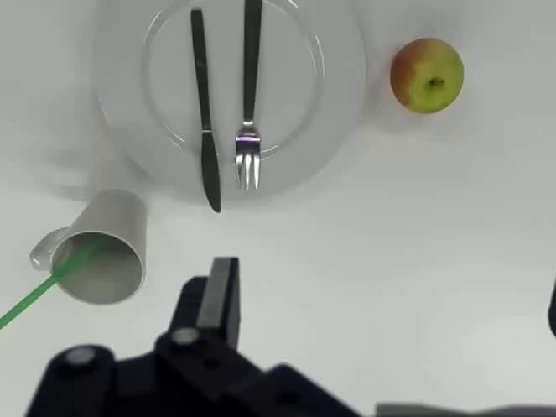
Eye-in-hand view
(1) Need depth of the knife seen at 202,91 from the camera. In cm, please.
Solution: Approximately 56.1 centimetres.
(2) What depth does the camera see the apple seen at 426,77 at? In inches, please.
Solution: Approximately 20.4 inches.
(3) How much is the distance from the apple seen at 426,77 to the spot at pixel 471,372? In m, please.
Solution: Approximately 0.448 metres.
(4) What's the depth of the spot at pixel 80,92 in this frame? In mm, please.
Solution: Approximately 564 millimetres.
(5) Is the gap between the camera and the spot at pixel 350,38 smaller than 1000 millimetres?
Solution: Yep.
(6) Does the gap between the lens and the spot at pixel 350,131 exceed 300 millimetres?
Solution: Yep.
